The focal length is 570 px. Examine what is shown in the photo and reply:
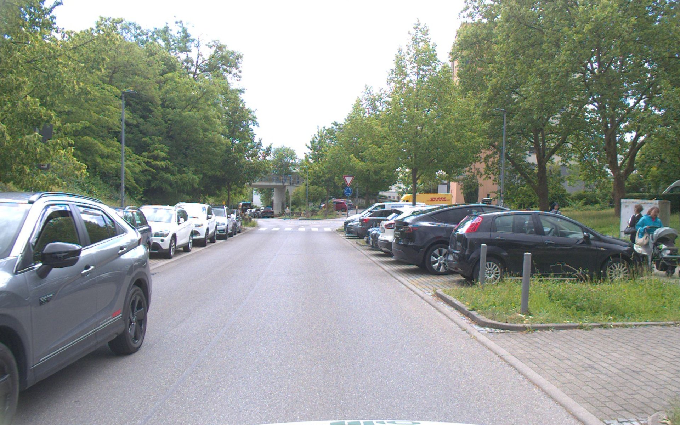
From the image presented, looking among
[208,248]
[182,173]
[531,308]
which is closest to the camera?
[531,308]

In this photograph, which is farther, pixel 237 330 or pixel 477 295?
pixel 477 295

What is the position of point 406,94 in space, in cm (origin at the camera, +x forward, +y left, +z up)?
(2362, -249, 449)

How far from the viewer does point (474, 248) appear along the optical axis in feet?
36.5

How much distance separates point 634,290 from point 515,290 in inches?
72.7

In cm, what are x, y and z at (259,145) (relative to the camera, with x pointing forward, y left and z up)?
(4045, 607, 429)

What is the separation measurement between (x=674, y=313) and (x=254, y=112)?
40.0 metres

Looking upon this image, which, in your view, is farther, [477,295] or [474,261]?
[474,261]

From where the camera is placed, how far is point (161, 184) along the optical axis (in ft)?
111

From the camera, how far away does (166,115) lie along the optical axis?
3559 cm

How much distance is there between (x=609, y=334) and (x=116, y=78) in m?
35.9

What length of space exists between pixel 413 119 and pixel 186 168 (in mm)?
17681

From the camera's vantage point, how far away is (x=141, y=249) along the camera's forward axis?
6.43m

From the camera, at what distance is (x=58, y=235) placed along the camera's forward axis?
539 centimetres

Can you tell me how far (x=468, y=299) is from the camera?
9164 millimetres

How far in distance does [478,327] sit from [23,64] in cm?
796

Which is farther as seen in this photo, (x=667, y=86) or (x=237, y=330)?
(x=667, y=86)

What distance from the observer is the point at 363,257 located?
738 inches

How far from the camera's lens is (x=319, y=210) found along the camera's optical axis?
7866cm

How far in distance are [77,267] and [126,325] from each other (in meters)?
1.22

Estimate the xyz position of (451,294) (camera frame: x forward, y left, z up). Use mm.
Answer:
(9740, -1798, -1393)

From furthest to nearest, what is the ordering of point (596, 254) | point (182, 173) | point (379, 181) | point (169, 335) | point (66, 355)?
point (379, 181), point (182, 173), point (596, 254), point (169, 335), point (66, 355)

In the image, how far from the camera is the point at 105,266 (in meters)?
5.24
